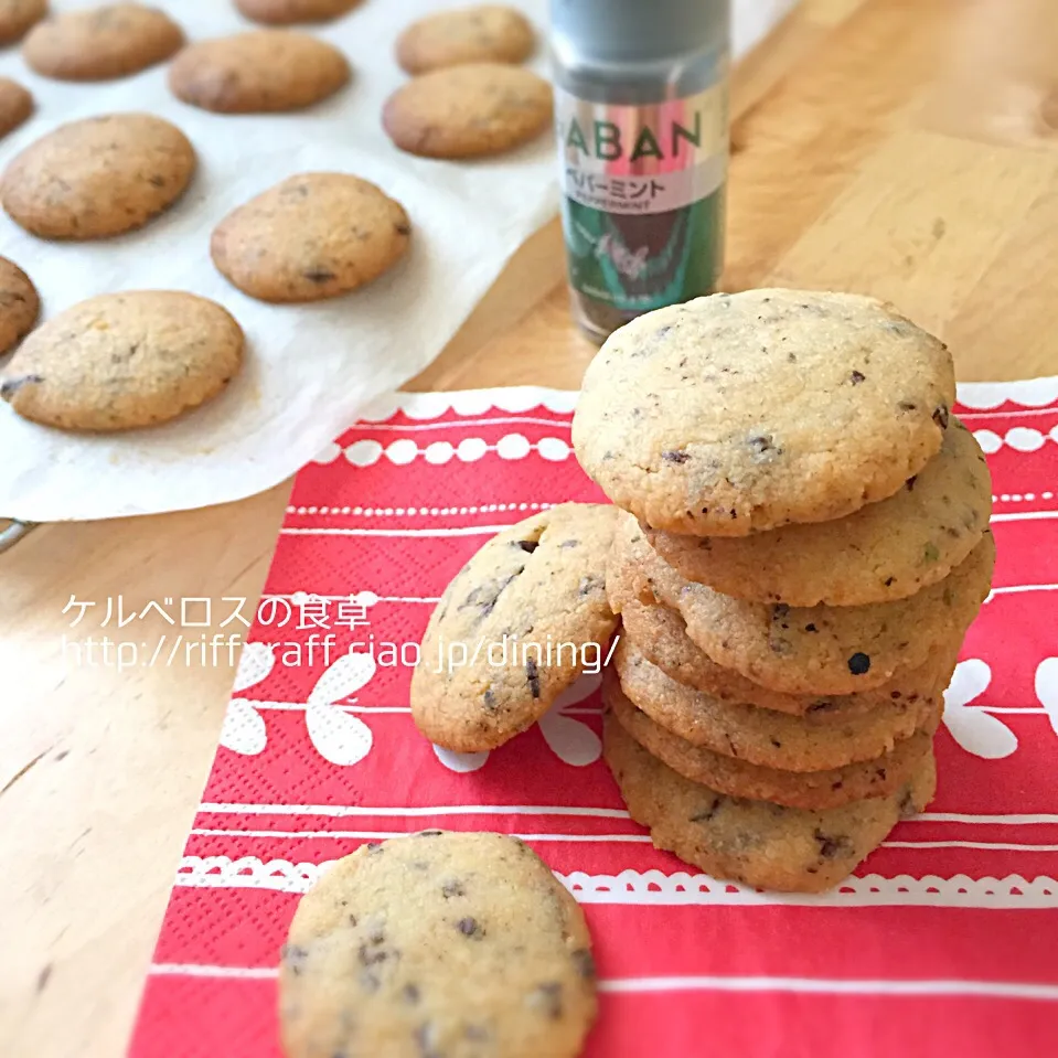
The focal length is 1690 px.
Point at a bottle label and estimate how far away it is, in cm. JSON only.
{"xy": [643, 196], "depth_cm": 40.1}
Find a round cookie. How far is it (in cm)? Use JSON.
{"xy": [815, 628], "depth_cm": 29.5}
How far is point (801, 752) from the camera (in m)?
0.31
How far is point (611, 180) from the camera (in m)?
0.40
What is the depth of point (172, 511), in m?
0.41
